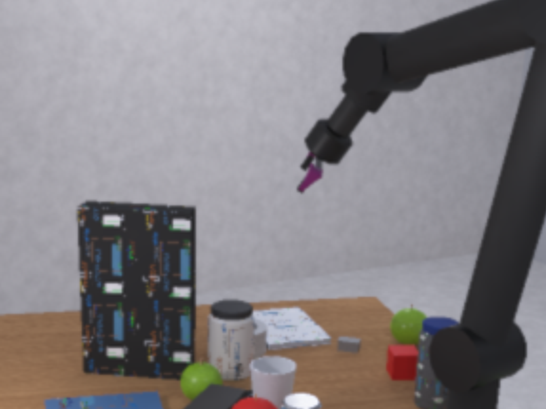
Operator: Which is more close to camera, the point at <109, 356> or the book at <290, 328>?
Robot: The point at <109, 356>
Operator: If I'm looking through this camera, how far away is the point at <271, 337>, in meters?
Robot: 1.75 metres
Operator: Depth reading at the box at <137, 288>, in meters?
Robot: 1.53 metres
